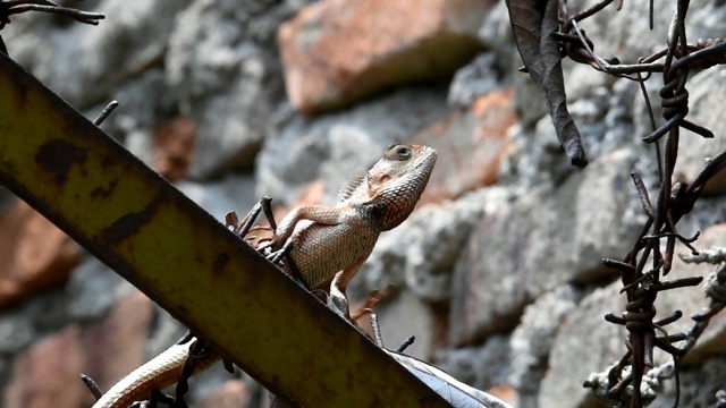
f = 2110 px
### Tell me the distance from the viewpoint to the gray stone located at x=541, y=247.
Roughly 109.5 centimeters from the viewpoint.

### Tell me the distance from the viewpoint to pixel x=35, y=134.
Roughly 75.0 centimeters from the viewpoint.

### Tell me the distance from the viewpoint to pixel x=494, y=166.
Roughly 116.3 centimeters from the viewpoint.

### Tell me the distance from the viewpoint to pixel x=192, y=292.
Roughly 75.7 centimeters from the viewpoint.

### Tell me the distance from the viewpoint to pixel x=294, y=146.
Roughly 132.5 centimeters from the viewpoint.

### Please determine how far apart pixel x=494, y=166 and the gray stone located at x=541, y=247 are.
I'd say 8.3 centimeters.

